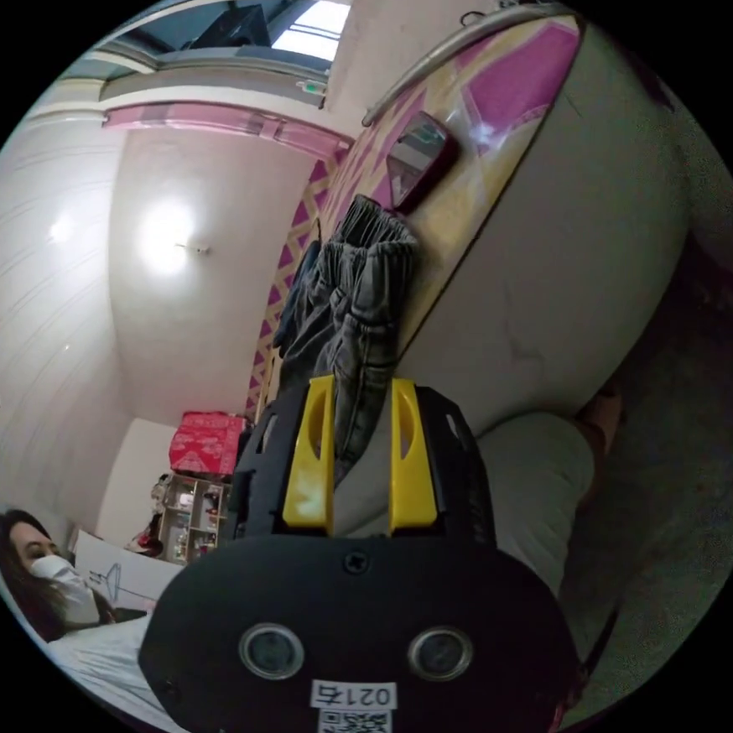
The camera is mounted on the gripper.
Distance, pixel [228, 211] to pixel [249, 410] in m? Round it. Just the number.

2.3

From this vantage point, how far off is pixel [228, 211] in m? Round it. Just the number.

1.4

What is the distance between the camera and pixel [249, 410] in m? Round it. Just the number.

2.8

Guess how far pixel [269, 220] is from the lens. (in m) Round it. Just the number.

1.6

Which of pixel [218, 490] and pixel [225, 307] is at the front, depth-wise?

pixel [225, 307]

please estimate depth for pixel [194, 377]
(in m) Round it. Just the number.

2.3

